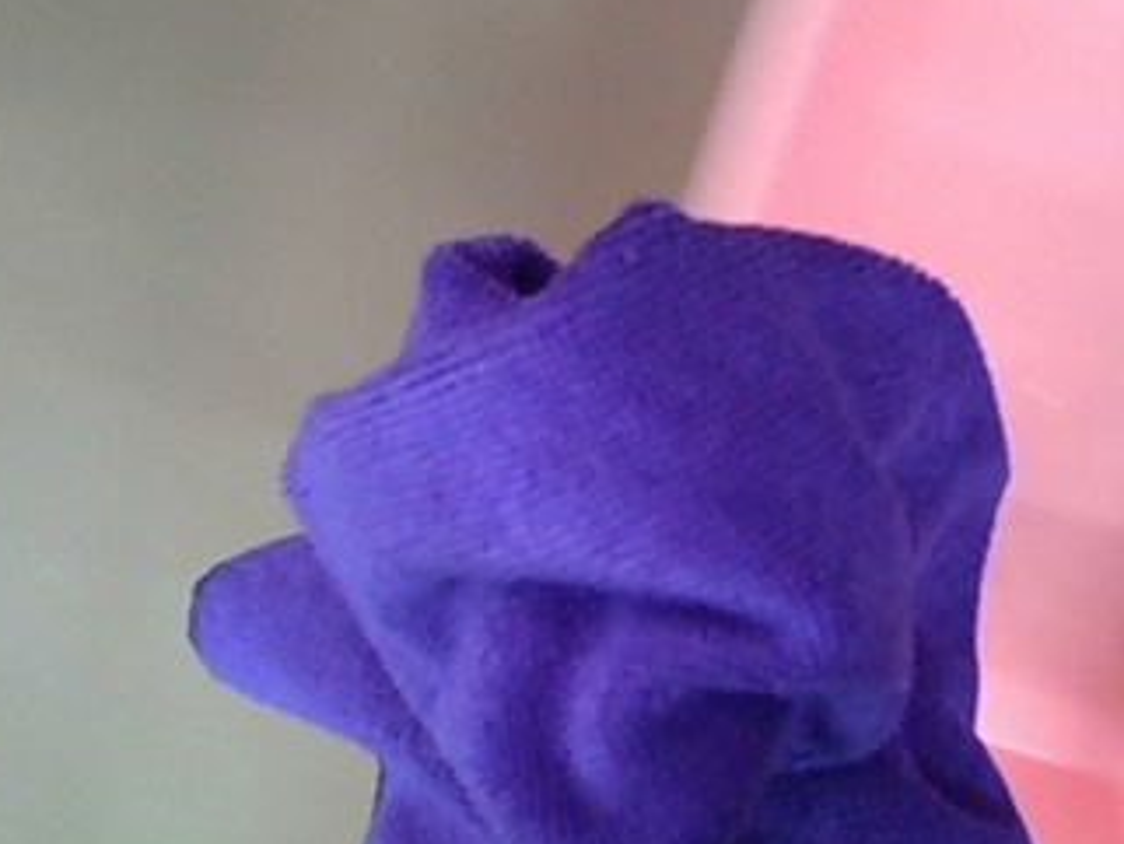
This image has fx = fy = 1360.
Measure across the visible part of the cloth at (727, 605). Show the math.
True size ≈ 9.3 cm
Endpoints: (372, 822), (1000, 440)
Apparent size = √((1000 - 372)² + (822 - 440)²) = 735 px
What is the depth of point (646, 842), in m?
0.131
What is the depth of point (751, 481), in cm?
14.1
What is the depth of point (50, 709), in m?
0.525
